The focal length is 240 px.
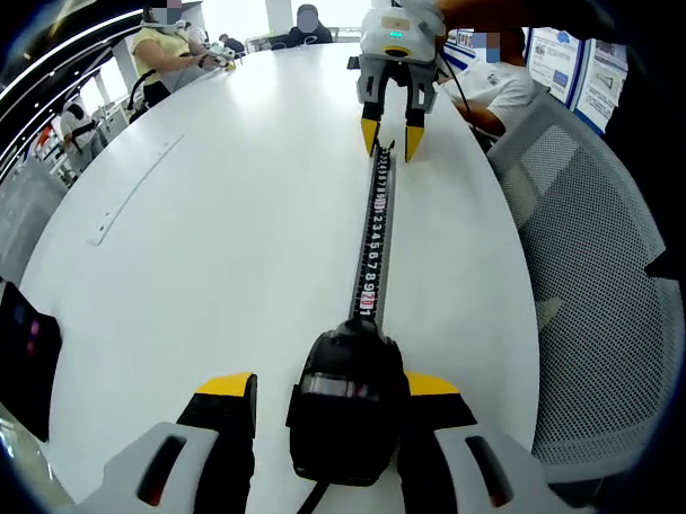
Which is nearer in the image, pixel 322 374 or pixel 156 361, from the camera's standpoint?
pixel 322 374

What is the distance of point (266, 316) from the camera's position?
182 millimetres

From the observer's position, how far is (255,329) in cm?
17.6

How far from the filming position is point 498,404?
0.449 ft

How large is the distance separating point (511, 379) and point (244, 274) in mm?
257

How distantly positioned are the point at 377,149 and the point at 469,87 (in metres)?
1.029

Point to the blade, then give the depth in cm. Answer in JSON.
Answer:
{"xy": [376, 239], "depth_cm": 21.2}

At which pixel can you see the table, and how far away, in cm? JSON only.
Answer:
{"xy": [262, 160], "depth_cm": 30.0}

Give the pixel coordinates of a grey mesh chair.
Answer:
[590, 306]

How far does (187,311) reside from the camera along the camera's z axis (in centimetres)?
18.2

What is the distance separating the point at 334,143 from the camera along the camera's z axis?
1.038 feet

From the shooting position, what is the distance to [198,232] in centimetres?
23.3

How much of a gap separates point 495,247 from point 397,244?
111 mm

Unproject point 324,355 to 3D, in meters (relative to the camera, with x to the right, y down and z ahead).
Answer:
(-0.007, 0.036, 0.081)

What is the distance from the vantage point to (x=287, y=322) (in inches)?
7.06

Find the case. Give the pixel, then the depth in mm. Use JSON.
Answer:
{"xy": [346, 414], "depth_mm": 65}

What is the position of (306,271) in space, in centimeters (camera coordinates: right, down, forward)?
(-3.2, 1.2, 20.4)

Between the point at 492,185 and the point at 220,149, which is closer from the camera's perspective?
the point at 492,185

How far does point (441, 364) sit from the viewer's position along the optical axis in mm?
159

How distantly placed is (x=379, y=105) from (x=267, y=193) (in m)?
0.171

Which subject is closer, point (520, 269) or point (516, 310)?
point (516, 310)
